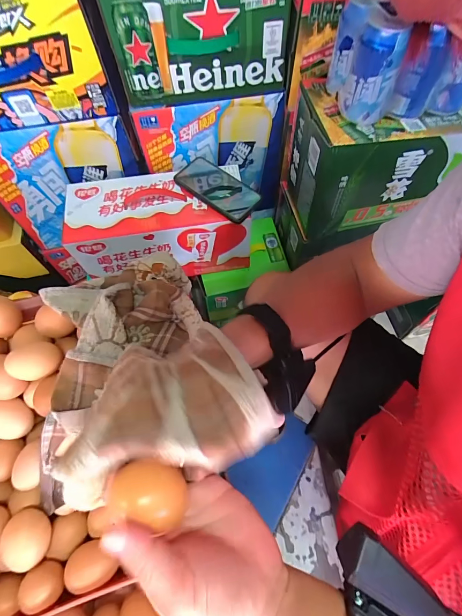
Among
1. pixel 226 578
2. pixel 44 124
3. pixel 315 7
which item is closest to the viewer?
pixel 226 578

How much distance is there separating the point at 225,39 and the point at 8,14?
0.956 feet

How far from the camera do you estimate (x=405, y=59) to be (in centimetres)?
36.8

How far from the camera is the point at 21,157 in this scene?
576 mm

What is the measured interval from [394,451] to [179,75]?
0.62 meters

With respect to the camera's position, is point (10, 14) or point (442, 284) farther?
point (10, 14)

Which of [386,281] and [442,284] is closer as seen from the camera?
[442,284]

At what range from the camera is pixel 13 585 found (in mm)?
356

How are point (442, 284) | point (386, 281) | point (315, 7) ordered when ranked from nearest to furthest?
1. point (442, 284)
2. point (386, 281)
3. point (315, 7)

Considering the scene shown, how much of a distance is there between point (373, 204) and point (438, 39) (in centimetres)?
22.9

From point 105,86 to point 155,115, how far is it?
8.5 cm

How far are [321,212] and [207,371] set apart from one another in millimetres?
410

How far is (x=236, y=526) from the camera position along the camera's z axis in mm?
227

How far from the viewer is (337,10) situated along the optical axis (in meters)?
0.45

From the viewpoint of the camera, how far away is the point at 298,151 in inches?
21.62

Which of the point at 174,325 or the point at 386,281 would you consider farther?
the point at 174,325

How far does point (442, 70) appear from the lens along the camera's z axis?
15.40 inches

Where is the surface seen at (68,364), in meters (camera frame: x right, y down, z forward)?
(-0.165, 0.057, 0.339)

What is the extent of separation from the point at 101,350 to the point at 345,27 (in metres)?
0.50

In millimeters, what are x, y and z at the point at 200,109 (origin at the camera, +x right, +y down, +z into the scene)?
(-54, -352, 552)

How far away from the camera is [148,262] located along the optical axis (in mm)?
435

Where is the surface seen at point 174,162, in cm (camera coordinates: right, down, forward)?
(-11.2, -29.2, 62.9)

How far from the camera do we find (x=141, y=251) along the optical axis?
60.2cm
